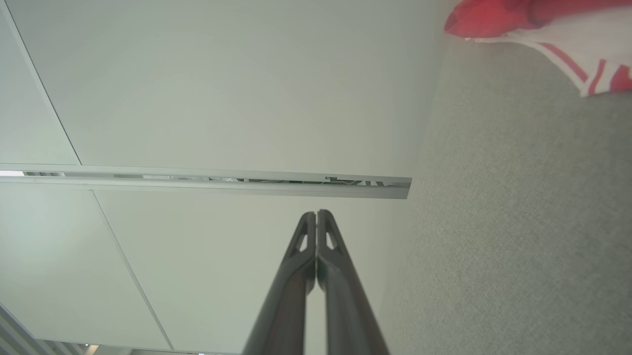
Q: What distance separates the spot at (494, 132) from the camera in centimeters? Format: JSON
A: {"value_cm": 20.1}
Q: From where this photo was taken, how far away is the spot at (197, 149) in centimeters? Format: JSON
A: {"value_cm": 69.9}
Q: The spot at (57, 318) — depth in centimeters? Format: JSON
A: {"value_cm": 102.9}
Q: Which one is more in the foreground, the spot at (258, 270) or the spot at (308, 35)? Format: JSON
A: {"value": "spot at (308, 35)"}
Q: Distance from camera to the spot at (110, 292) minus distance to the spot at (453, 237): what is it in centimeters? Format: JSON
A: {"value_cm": 71.0}
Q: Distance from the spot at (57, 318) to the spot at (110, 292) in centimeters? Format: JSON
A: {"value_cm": 39.7}
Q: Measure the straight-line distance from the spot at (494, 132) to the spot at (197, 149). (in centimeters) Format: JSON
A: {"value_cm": 69.0}
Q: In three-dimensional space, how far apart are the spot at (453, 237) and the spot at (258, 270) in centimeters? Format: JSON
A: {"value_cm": 78.1}
